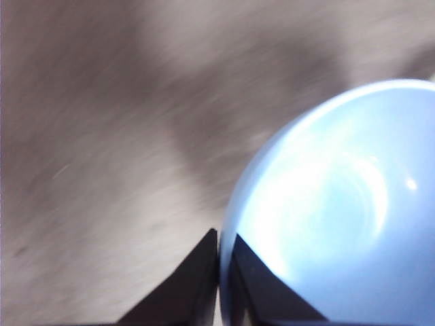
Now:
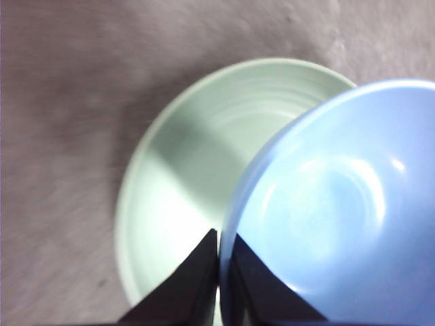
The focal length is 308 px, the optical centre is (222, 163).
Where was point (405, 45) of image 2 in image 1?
out of view
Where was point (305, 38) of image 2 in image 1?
out of view
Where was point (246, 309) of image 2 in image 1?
on the gripper
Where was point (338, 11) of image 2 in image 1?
out of view
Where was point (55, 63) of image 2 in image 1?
out of view
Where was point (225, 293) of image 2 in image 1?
on the gripper
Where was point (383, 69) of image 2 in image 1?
out of view
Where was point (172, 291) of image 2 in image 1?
on the gripper
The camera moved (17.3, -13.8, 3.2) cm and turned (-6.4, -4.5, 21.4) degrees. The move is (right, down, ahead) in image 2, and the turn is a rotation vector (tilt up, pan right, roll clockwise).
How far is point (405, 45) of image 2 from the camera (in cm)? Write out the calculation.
Match in image 1: out of view, so can't triangulate
Depth ≈ 25.1 cm
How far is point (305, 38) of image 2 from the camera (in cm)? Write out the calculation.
Match in image 1: out of view, so can't triangulate
Depth ≈ 22.6 cm
